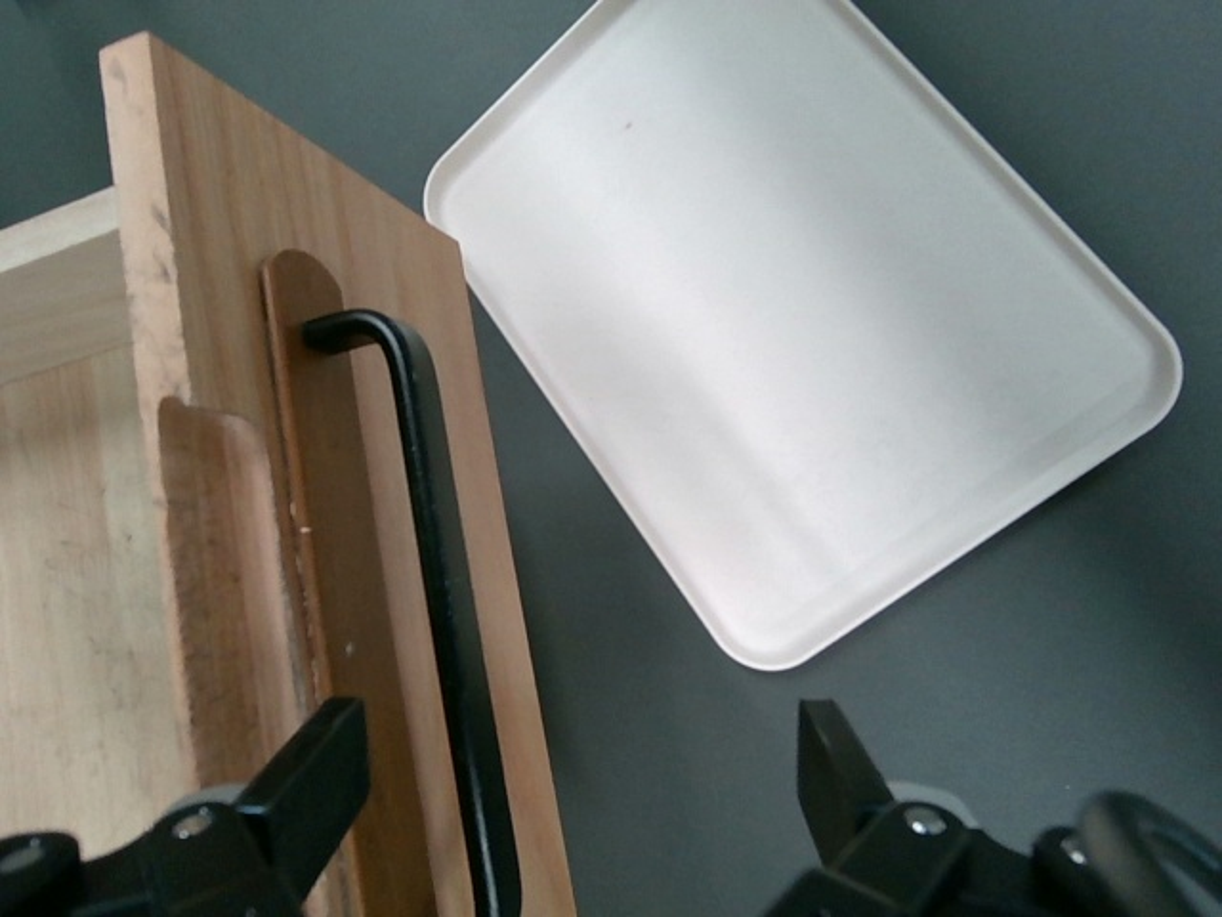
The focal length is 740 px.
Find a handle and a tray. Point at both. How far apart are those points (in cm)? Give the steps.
Handle: at (350, 329), depth ≈ 18.6 cm
Tray: at (821, 339), depth ≈ 40.7 cm
Offset in the image plane ≈ 18.3 cm
Depth offset = 40.7 - 18.6 = 22.1 cm
Distance = √(offset in the image plane² + depth offset²) = √(18.3² + 22.1²) = 28.7 cm
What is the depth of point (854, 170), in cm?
40.4
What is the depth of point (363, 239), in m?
0.23
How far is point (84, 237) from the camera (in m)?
0.21
